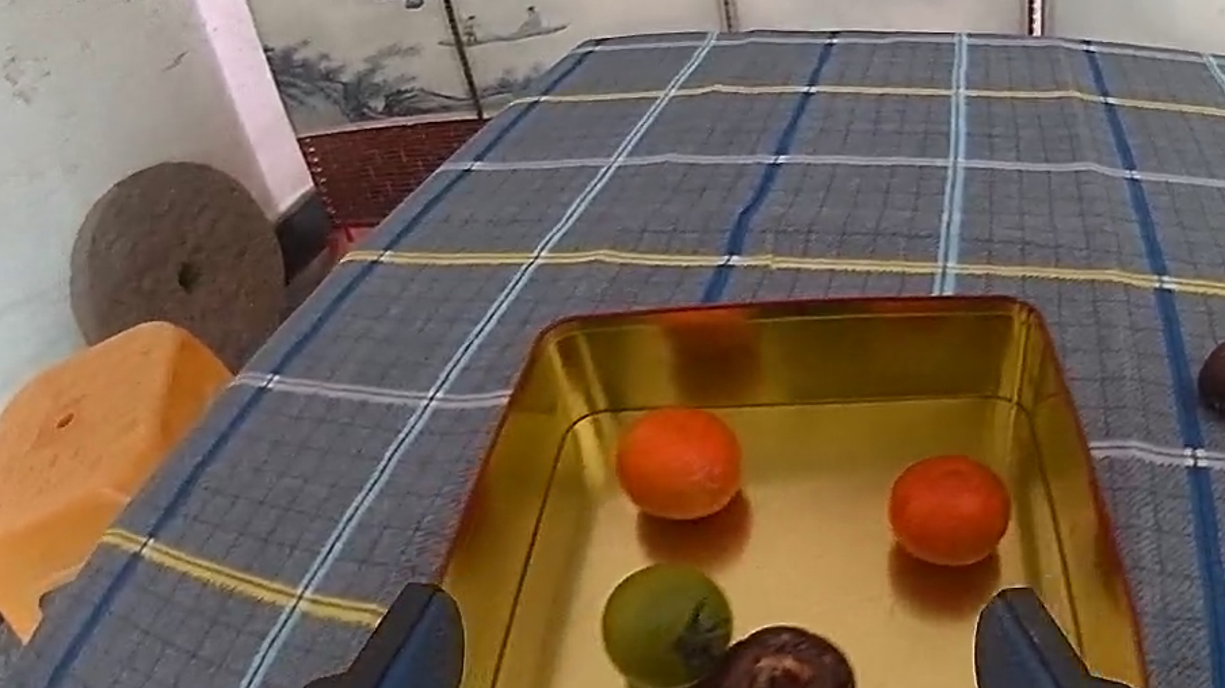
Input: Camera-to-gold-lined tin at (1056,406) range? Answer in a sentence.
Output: In this image, the depth of the gold-lined tin at (1056,406) is roughly 0.243 meters.
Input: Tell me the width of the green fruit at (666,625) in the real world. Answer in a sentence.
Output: Width-wise, the green fruit at (666,625) comes in at 0.036 meters.
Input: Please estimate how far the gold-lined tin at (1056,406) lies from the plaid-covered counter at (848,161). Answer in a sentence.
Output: The distance from the gold-lined tin at (1056,406) to the plaid-covered counter at (848,161) is 0.259 meters.
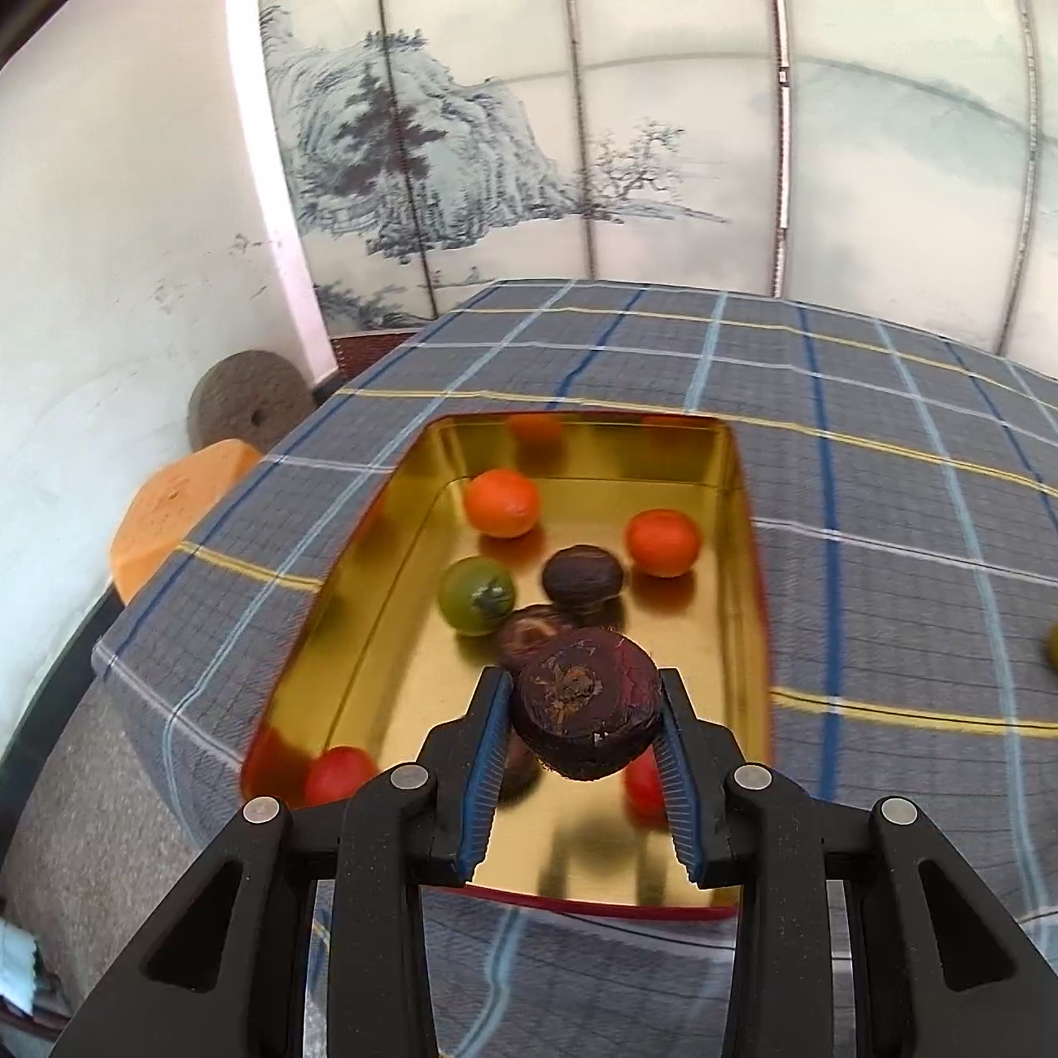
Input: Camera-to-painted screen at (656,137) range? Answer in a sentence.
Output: In this image, the depth of the painted screen at (656,137) is roughly 0.755 meters.
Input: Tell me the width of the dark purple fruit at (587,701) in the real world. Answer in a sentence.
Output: Width-wise, the dark purple fruit at (587,701) comes in at 0.035 meters.
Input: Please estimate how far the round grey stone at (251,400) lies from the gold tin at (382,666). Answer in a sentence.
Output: The distance from the round grey stone at (251,400) to the gold tin at (382,666) is 1.481 meters.
